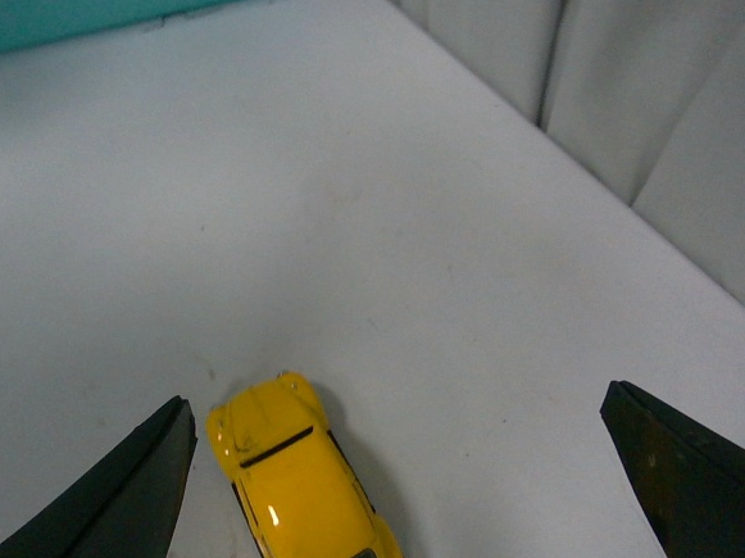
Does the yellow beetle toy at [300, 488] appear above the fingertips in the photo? No.
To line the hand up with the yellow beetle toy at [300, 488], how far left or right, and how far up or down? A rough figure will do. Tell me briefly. Needs 2 centimeters left and 8 centimeters down to point at the yellow beetle toy at [300, 488].
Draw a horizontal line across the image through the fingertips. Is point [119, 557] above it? No.
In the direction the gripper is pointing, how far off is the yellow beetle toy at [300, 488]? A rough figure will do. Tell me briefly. Approx. 4 centimeters.
